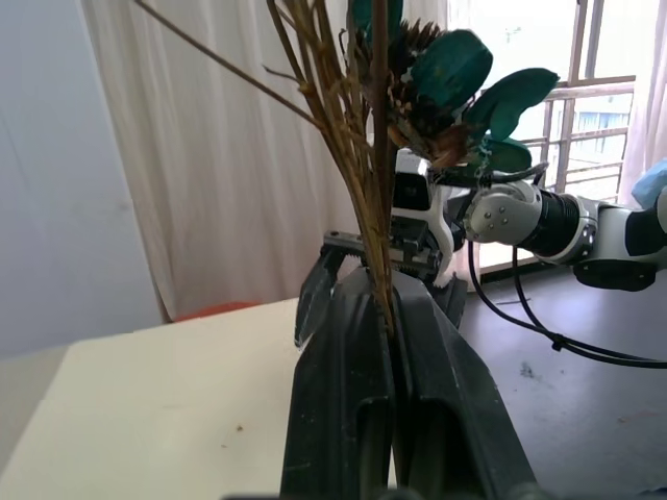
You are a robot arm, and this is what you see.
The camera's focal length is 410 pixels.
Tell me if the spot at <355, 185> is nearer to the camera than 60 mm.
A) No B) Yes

A

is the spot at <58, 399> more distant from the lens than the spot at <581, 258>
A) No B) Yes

B

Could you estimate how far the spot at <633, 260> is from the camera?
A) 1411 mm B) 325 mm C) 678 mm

B

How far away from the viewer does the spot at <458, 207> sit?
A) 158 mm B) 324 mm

B

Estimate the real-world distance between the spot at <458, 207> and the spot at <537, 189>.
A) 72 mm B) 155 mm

A

